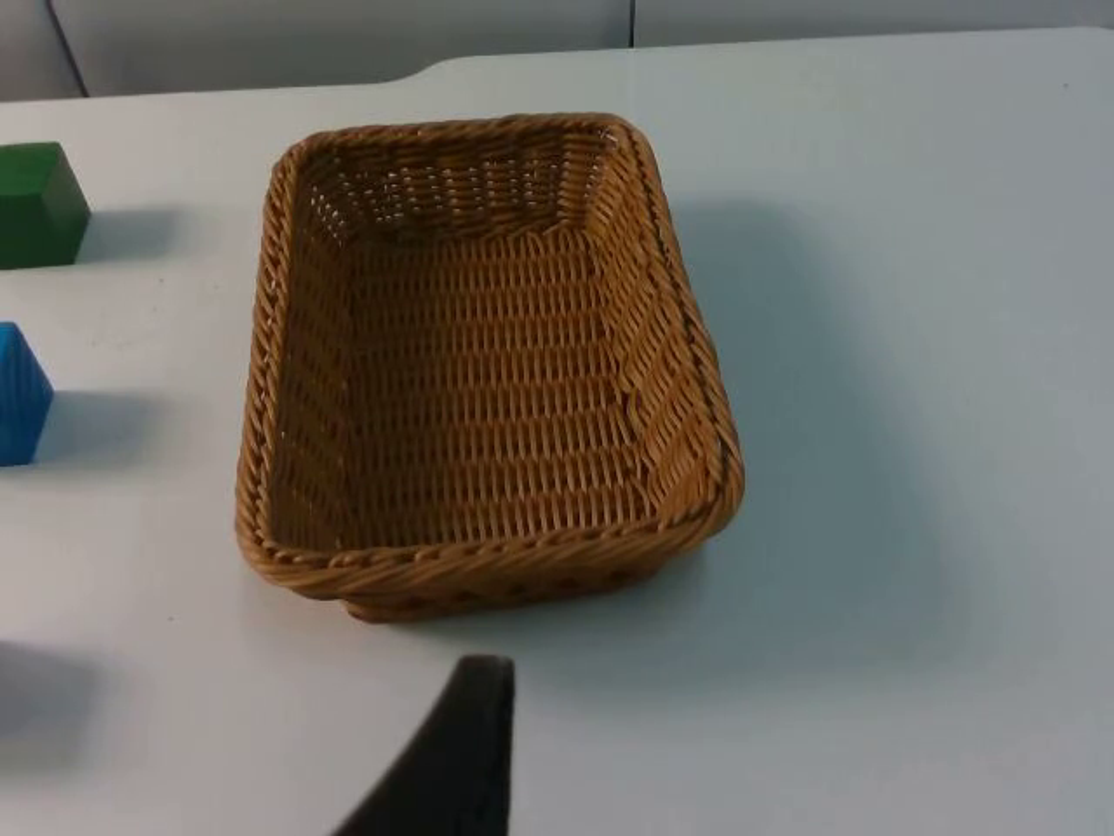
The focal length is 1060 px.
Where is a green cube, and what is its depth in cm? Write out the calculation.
Position in the image: (44, 209)
Endpoints: (44, 143), (44, 265)
Span in pixels = 265 - 143 = 122 px
Actual span ≈ 6.8 cm
Depth = focal length · actual span / span in pixels = 1060 · 6.8 / 122 = 59.1 cm
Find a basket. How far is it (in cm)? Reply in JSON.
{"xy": [489, 417], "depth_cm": 51.7}
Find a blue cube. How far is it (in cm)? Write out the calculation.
Position in the image: (32, 396)
Endpoints: (26, 343), (26, 462)
Span in pixels = 462 - 343 = 119 px
Actual span ≈ 5.7 cm
Depth = focal length · actual span / span in pixels = 1060 · 5.7 / 119 = 50.8 cm
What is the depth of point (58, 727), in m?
0.421
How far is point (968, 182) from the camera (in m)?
0.640
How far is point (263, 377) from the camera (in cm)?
45.2
